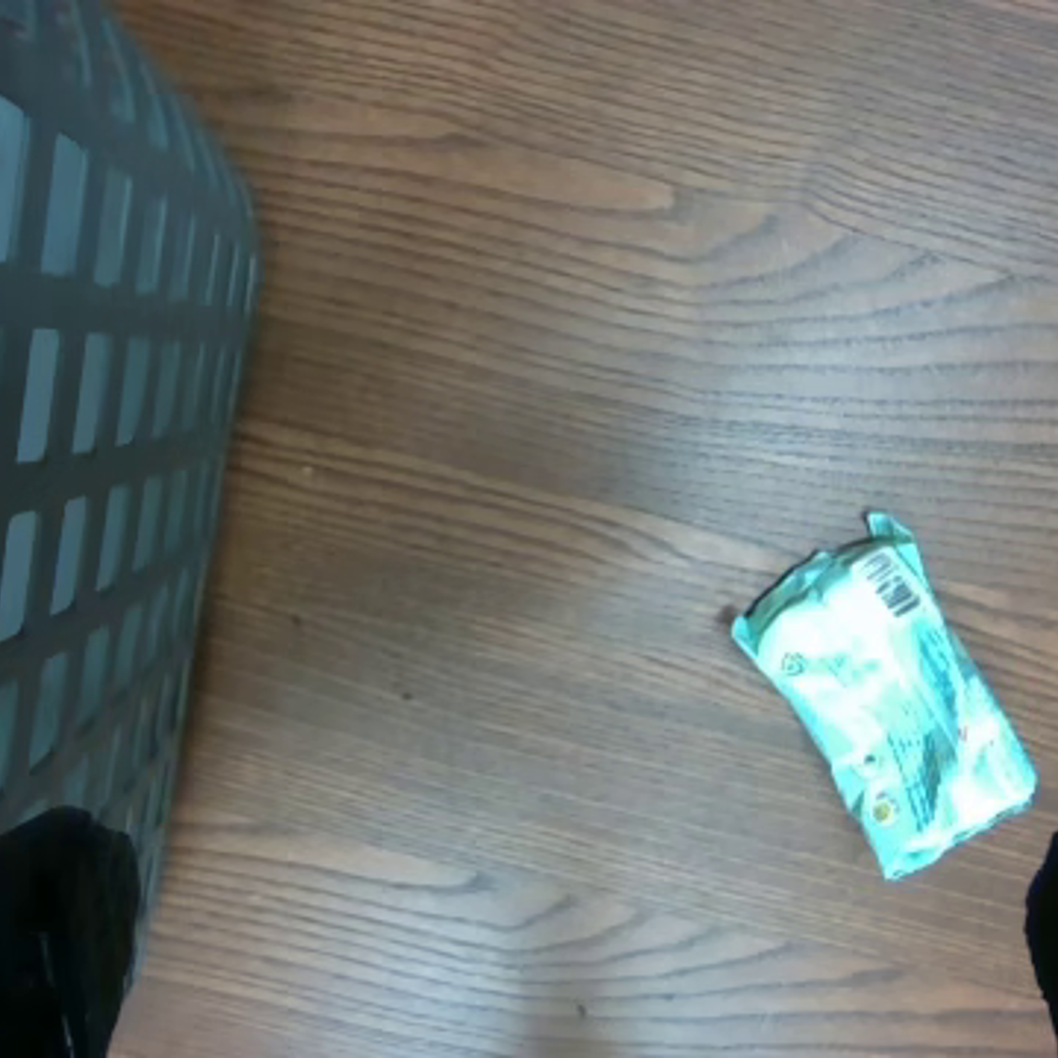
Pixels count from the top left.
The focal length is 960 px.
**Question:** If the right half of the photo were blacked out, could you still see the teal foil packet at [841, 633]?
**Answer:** no

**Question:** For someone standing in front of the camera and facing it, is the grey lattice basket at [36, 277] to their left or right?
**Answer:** right

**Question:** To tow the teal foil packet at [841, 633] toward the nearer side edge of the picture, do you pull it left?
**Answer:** no

